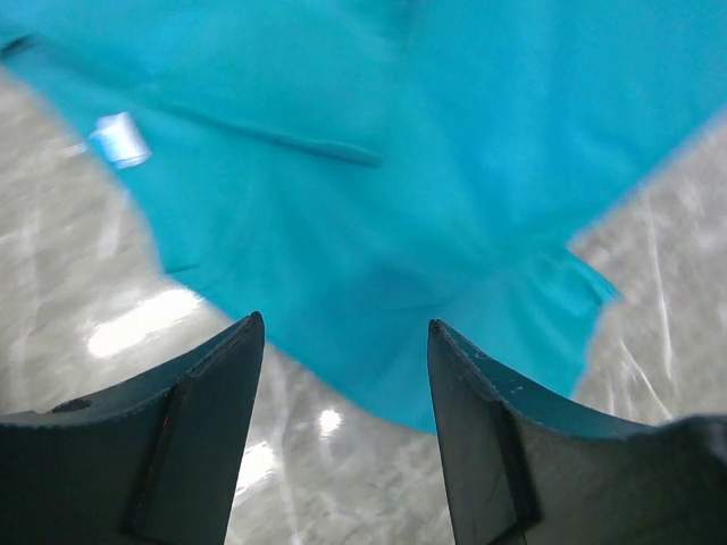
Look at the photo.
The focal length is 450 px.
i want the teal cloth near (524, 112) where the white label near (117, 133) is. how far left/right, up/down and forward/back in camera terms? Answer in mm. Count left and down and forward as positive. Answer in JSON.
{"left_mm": 258, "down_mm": 28, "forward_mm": -44}
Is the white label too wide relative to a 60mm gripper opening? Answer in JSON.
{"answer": false}
